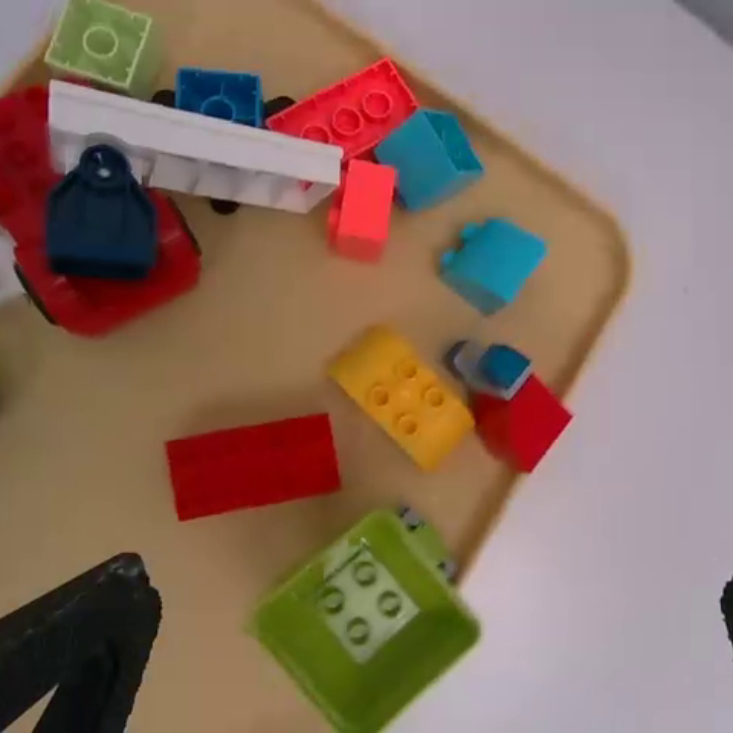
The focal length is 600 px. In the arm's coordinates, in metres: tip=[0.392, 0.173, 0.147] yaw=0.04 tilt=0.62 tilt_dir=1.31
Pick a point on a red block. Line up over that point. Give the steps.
Red block: pixel (263, 464)
Spot straight below the gripper: (356, 500)
Error right in the image ≈ -0.039 m
Error up in the image ≈ 0.017 m
Image right, in the arm's axes = (cos(yaw), sin(yaw)) = (cos(0.04), sin(0.04)) = (0.999, 0.040)
Image up, in the arm's axes = (-sin(yaw), cos(yaw)) = (-0.040, 0.999)
Move = error right × image right + error up × image up = -0.039 × (0.999, 0.040) + 0.017 × (-0.040, 0.999) = (-0.040, 0.015) m
Goal = tip + move = (0.392, 0.173) + (-0.040, 0.015) = (0.352, 0.188) m
Length of the move = √((-0.040)² + 0.015²) = 0.043 m
Already lined up (within 0.02 m)? 0.043 ≥ 0.02, so no
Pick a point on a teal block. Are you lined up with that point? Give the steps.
Teal block: pixel (432, 156)
Spot straight below the gripper: (356, 500)
Error right in the image ≈ 0.028 m
Error up in the image ≈ 0.144 m
Image right, in the arm's axes = (cos(yaw), sin(yaw)) = (cos(0.04), sin(0.04)) = (0.999, 0.040)
Image up, in the arm's axes = (-sin(yaw), cos(yaw)) = (-0.040, 0.999)
Move = error right × image right + error up × image up = 0.028 × (0.999, 0.040) + 0.144 × (-0.040, 0.999) = (0.022, 0.145) m
Goal = tip + move = (0.392, 0.173) + (0.022, 0.145) = (0.414, 0.318) m
Length of the move = √(0.022² + 0.145²) = 0.147 m
Lined up (within 0.02 m)? 0.147 ≥ 0.02, so no
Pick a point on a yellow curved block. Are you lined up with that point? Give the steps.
Yellow curved block: pixel (379, 370)
Spot straight below the gripper: (356, 500)
Error right in the image ≈ 0.007 m
Error up in the image ≈ 0.055 m
Image right, in the arm's axes = (cos(yaw), sin(yaw)) = (cos(0.04), sin(0.04)) = (0.999, 0.040)
Image up, in the arm's axes = (-sin(yaw), cos(yaw)) = (-0.040, 0.999)
Move = error right × image right + error up × image up = 0.007 × (0.999, 0.040) + 0.055 × (-0.040, 0.999) = (0.005, 0.055) m
Goal = tip + move = (0.392, 0.173) + (0.005, 0.055) = (0.397, 0.228) m
Length of the move = √(0.005² + 0.055²) = 0.055 m
Lined up (within 0.02 m)? 0.055 ≥ 0.02, so no
